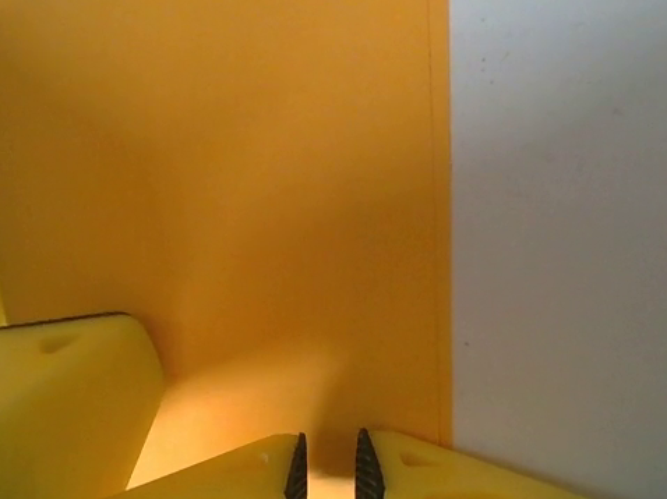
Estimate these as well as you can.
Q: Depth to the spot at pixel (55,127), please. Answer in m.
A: 0.11 m
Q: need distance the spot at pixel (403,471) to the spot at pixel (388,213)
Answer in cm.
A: 4 cm
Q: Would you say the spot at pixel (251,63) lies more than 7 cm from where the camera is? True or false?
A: true
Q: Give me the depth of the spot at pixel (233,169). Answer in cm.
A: 9 cm
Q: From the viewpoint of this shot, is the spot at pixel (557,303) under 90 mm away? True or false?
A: true
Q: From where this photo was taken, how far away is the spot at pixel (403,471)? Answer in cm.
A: 7 cm
